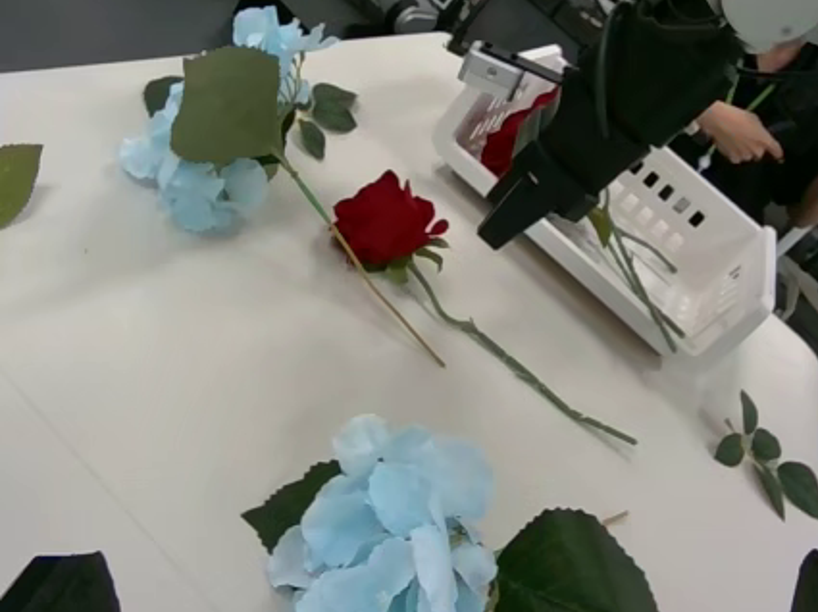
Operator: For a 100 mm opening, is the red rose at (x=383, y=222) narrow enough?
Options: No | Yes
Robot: Yes
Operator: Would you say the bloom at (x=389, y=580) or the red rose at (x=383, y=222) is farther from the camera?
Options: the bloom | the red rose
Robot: the red rose
